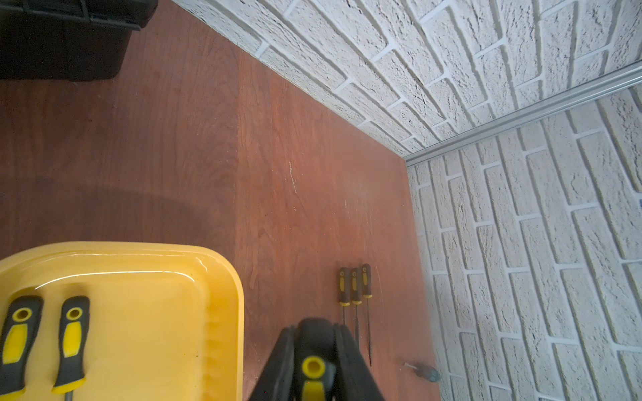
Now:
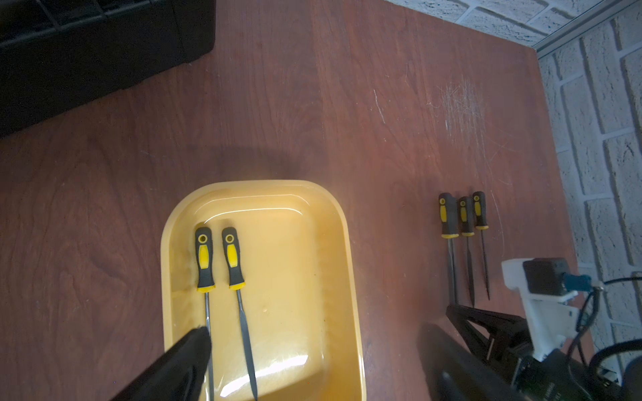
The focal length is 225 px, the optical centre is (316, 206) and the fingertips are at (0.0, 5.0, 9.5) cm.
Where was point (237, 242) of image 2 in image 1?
[87, 318]
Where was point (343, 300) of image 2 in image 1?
[227, 392]
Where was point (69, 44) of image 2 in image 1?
out of view
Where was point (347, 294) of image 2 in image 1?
[232, 383]
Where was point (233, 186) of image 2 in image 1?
[96, 247]
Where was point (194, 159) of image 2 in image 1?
[44, 197]
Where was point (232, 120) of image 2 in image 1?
[121, 159]
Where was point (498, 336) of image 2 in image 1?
out of view
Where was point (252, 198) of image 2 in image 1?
[129, 258]
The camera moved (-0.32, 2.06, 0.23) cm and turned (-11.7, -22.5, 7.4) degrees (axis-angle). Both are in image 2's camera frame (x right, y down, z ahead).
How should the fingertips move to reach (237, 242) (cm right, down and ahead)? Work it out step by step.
Match in image 1: (87, 318)
Lens distortion: small, but non-square pixels can throw off triangulation
Estimated depth ≈ 24.6 cm
Right of the camera ≈ -8.5 cm
Down from the camera ≈ 3.7 cm
From the fingertips = (right, down, depth) - fingertips = (-8.5, 3.7, 24.6) - (0.0, 5.0, 9.5) = (-8.5, -1.3, 15.1) cm
Would the fingertips close on that exact spot? no
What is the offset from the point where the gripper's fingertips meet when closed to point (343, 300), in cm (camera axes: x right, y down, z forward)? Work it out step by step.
Match in image 1: (227, 392)
Lens distortion: small, but non-square pixels can throw off triangulation
Estimated depth ≈ 24.2 cm
Right of the camera ≈ 3.0 cm
Down from the camera ≈ 9.4 cm
From the fingertips = (right, down, depth) - fingertips = (3.0, 9.4, 24.2) - (0.0, 5.0, 9.5) = (3.0, 4.4, 14.7) cm
Would the fingertips close on that exact spot? no
